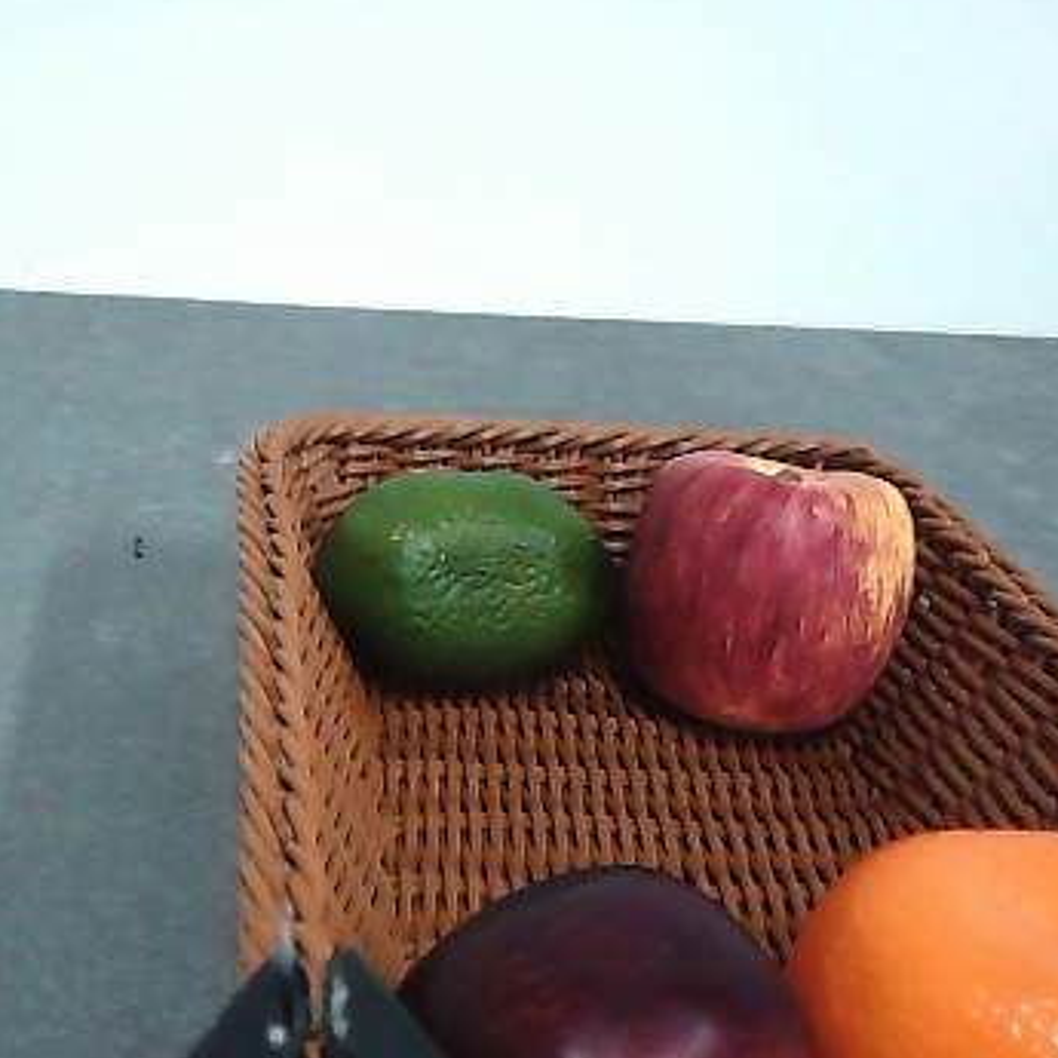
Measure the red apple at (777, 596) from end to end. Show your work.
Real size ≈ 6.9 cm
Edges: (626, 572), (907, 618)
Size in pixels = √((907 - 626)² + (618 - 572)²) = 285 px
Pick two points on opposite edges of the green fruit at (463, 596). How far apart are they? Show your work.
Real size ≈ 5.6 cm
Edges: (463, 473), (463, 685)
Size in pixels = 685 - 473 = 212 px
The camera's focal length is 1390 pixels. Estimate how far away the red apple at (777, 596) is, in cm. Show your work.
Depth = focal length × real size / size in pixels = 1390 × 6.9 / 285 = 33.7 cm
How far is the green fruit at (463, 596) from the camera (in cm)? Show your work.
Depth = focal length × real size / size in pixels = 1390 × 5.6 / 212 = 36.7 cm
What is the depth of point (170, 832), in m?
0.345
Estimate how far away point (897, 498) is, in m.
0.355
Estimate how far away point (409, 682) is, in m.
0.384
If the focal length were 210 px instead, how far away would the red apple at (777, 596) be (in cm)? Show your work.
Depth = focal length × real size / size in pixels = 210 × 6.9 / 285 = 5.1 cm
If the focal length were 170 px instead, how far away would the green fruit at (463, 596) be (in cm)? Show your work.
Depth = focal length × real size / size in pixels = 170 × 5.6 / 212 = 4.5 cm
